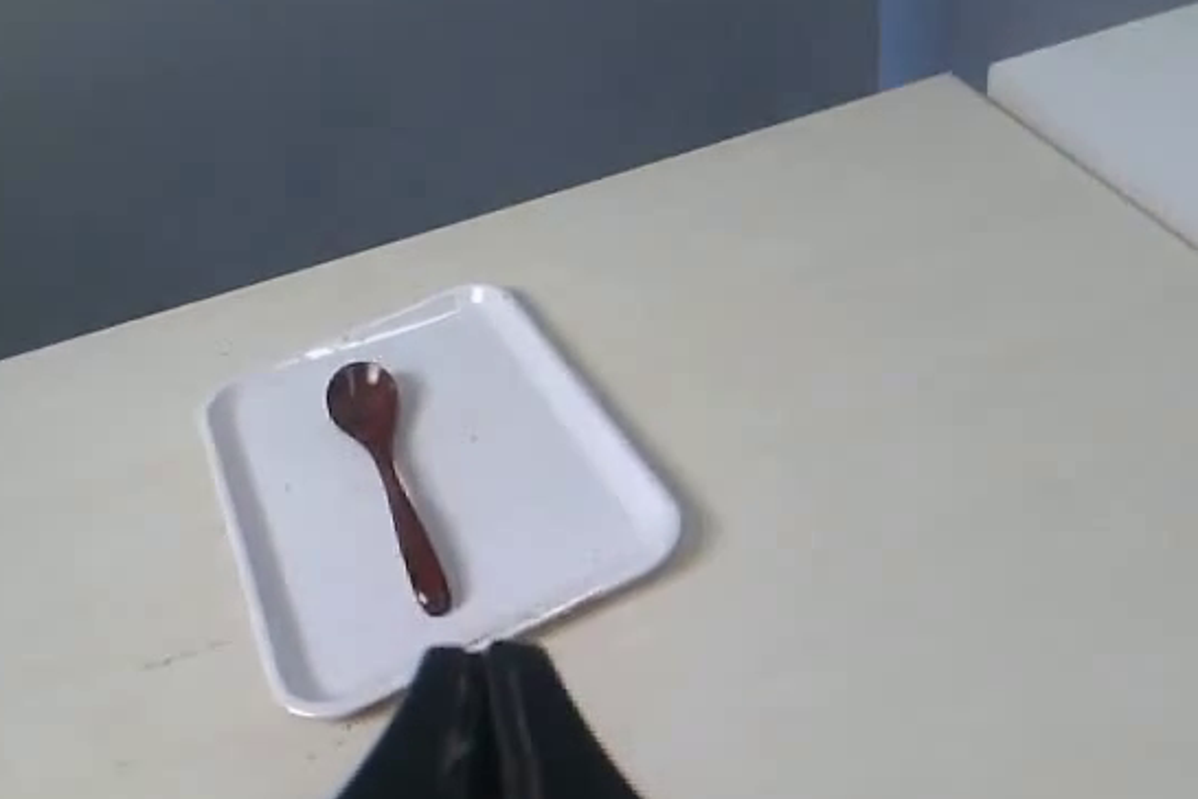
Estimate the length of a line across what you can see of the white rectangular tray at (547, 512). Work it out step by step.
Real size ≈ 19.4 cm
Edge pixels: (240, 572), (597, 404)
Apparent size = √((597 - 240)² + (572 - 404)²) = 395 px
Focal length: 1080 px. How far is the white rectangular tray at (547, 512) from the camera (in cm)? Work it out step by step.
Distance = focal length × real size / apparent size = 1080 × 19.4 / 395 = 53.0 cm
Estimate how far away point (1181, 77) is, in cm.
65.0
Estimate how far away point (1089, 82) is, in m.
0.667
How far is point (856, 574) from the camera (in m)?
0.449
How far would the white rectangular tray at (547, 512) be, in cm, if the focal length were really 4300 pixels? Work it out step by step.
Distance = focal length × real size / apparent size = 4300 × 19.4 / 395 = 211.2 cm
